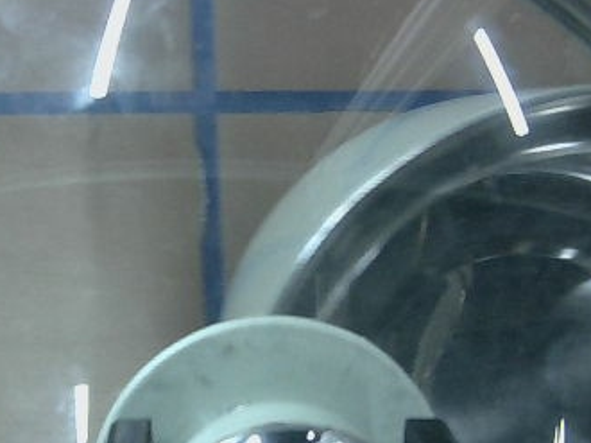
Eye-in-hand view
Q: From where this photo was taken, how far away is the point at (x=2, y=225)? Tell me briefly.
A: Around 14.3 in.
Q: Is the point at (x=106, y=264) nearer the camera than the point at (x=348, y=370) is? Answer yes or no.
A: No
Q: Along the viewing direction, how far away is the point at (x=54, y=332)? Tell me briefly.
A: I'd estimate 14.6 in.
Q: Tell me how far into the scene the point at (x=407, y=298) sits, measured from the camera. Tell me briefly.
A: Somewhere near 9.4 in.
